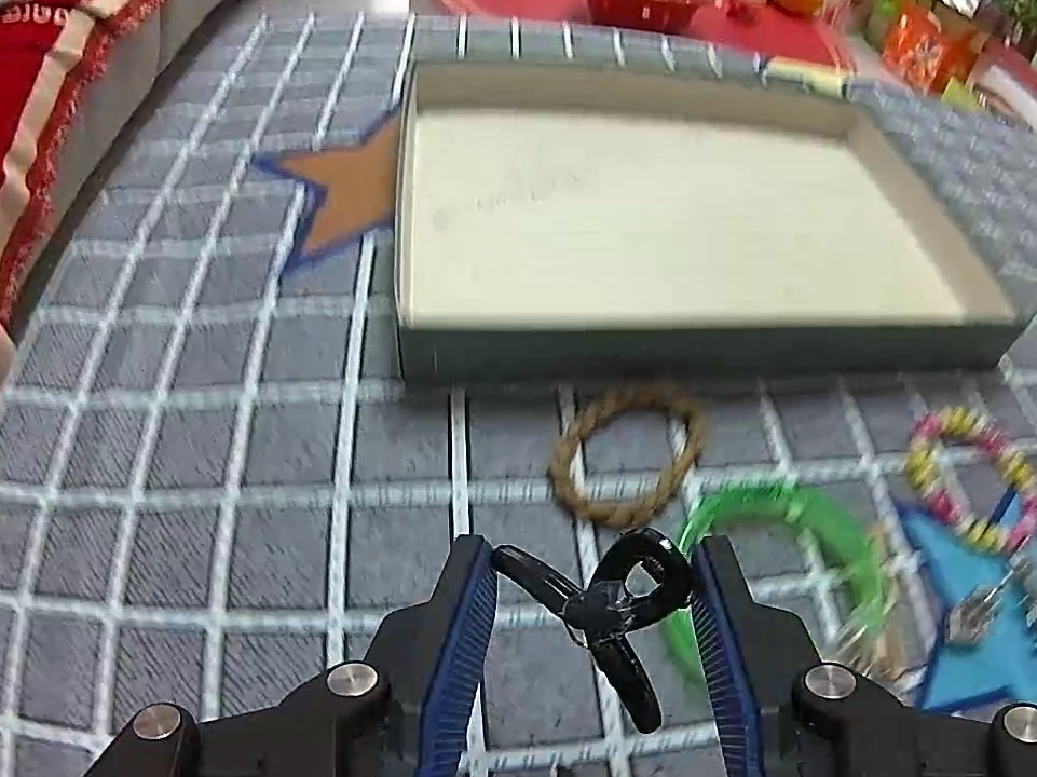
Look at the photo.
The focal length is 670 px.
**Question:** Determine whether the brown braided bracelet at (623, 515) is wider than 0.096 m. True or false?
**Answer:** false

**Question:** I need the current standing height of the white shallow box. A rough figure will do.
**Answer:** 0.04 m

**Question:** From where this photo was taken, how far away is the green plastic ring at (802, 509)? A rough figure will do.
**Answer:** 0.23 m

